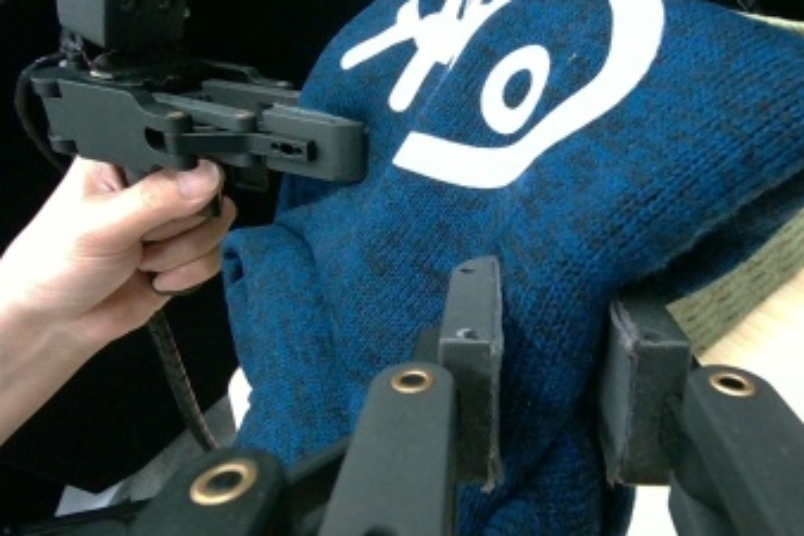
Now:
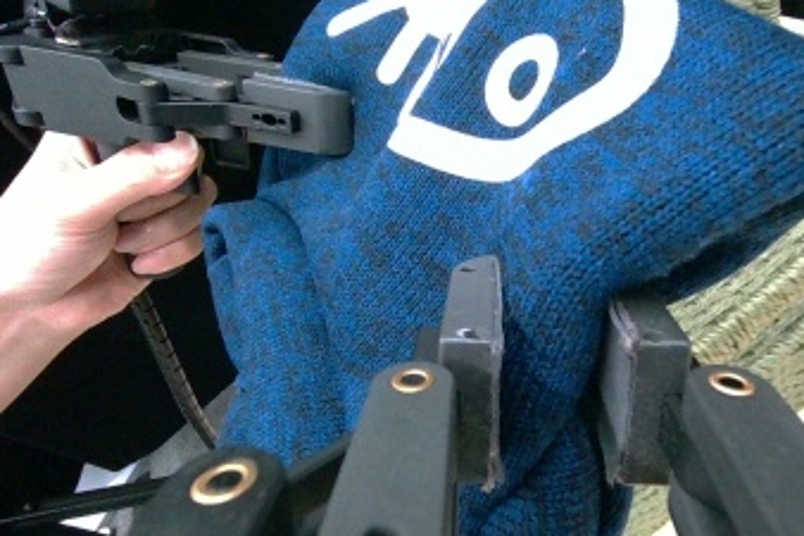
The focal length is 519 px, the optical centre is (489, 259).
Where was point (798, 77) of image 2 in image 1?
moved
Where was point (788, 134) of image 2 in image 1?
moved
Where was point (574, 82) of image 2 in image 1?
moved
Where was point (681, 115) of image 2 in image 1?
moved
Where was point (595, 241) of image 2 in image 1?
moved
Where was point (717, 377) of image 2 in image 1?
on the gripper
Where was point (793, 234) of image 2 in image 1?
hidden
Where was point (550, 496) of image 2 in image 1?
moved
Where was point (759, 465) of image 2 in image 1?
on the gripper
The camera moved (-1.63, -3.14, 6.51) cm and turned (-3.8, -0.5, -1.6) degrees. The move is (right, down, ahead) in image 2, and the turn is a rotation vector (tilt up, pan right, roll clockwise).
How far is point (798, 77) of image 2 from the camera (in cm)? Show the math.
In image 1: it moved, so can't triangulate
Estimated depth ≈ 7.0 cm
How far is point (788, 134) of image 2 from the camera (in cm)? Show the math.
In image 1: it moved, so can't triangulate
Estimated depth ≈ 6.9 cm
